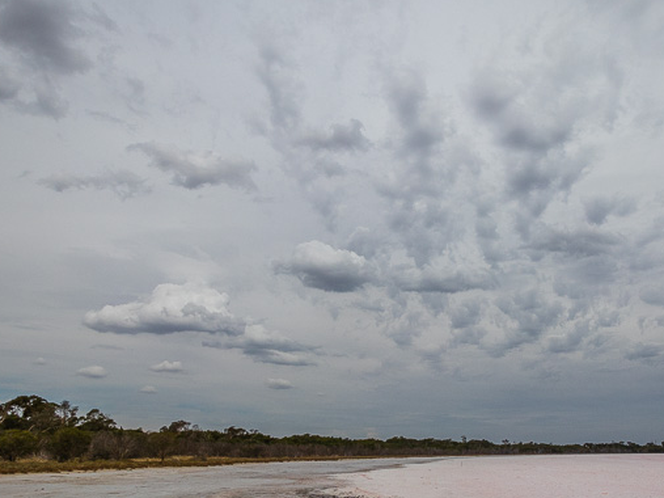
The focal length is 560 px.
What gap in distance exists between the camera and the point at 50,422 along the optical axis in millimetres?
51193

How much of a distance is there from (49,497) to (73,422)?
4167 cm

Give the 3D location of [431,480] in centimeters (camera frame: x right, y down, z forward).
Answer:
(432, 994, 2241)

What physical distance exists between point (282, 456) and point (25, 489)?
51.3 meters

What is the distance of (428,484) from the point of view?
65.6 feet

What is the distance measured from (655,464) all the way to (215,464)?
32.6m

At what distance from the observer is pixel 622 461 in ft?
150

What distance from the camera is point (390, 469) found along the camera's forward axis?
33.0 meters

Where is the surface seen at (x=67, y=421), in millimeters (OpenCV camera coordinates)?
(-22004, 15639, 53583)

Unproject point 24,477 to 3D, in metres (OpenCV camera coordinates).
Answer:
(-12.52, 10.01, 26.29)

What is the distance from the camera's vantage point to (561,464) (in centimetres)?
4249

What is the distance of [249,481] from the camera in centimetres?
2193

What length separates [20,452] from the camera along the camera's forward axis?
39541 mm

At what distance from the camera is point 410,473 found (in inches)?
1106

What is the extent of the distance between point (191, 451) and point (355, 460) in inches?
651

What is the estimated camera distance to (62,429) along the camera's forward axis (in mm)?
44089
